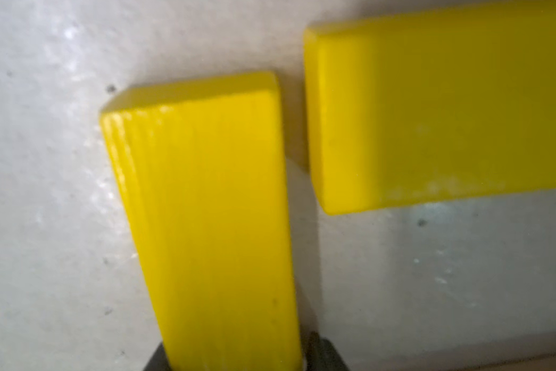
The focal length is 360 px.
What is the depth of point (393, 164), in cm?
6.3
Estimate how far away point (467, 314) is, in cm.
9.7
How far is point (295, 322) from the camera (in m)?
0.078
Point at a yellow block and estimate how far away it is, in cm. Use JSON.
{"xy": [192, 135], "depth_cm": 6.1}
